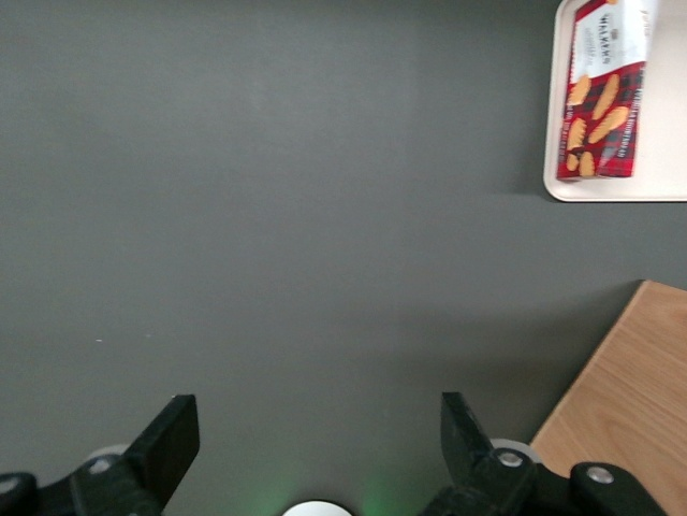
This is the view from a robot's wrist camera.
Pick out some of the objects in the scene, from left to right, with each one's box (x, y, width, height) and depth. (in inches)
1. wooden board: [531, 282, 156, 234], 20.1 in
2. white tray: [544, 0, 143, 202], 22.0 in
3. red cookie box: [556, 0, 101, 180], 18.4 in

